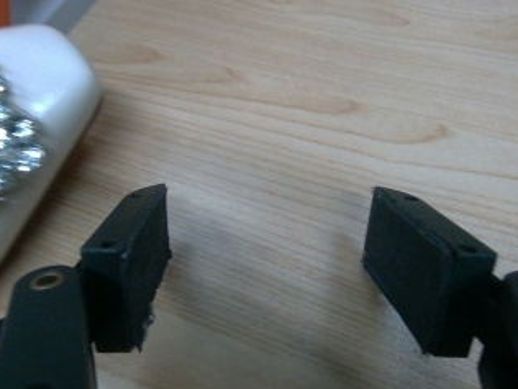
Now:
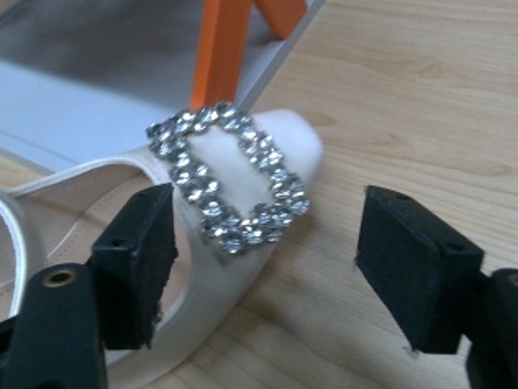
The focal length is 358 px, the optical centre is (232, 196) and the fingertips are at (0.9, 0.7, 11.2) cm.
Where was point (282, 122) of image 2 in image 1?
[25, 40]
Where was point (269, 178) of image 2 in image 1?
out of view
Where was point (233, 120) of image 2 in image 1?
out of view
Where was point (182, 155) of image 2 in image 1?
out of view
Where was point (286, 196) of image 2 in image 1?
[1, 142]
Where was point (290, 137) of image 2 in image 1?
[35, 60]
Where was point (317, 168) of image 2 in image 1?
[85, 105]
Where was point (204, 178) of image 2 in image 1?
out of view
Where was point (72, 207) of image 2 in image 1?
out of view
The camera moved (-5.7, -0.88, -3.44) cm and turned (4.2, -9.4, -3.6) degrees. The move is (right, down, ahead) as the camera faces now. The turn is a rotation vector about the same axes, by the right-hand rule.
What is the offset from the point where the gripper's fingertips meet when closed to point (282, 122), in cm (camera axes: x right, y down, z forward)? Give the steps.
Same point in image 1: (25, 40)
Lens distortion: small
Without the rotation = (25, 40) rotated by (-4.2, 9.4, 3.6) degrees = (110, 71)
Disparity in x = 110 - 282 = -172 px
Pixels from centre = 110 - 232 = -122 px
Depth = (focal length · move right - pixels from centre · move ahead) / disparity = (358 · (-5.7) - (-122) · (-3.44)) / (-172) = (-2040.6 - 419.68) / (-172) = -2460.28 / (-172) = 14.3 cm
Right of the camera = (x - centre x) · depth / focal length = (282 - 232) · 14.3 / 358 = 2.0 cm
Down from the camera = (y - centre y) · depth / focal length = (122 - 196) · 14.3 / 358 = -3.0 cm
From the fingertips = (right, down, depth) - fingertips = (2.0, -3.0, 14.3) - (0.9, 0.7, 11.2) = (1.1, -3.7, 3.1) cm
Between the fingers? no
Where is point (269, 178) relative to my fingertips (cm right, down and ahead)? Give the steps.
Same point in image 1: out of view, so can't triangulate
Depth ≈ 12.6 cm
Right of the camera = (x - centre x) · depth / focal length = (269 - 232) · 12.6 / 358 = 1.3 cm
Down from the camera = (y - centre y) · depth / focal length = (178 - 196) · 12.6 / 358 = -0.6 cm
From the fingertips = (right, down, depth) - fingertips = (1.3, -0.6, 12.6) - (0.9, 0.7, 11.2) = (0.4, -1.3, 1.4) cm
Between the fingers? no
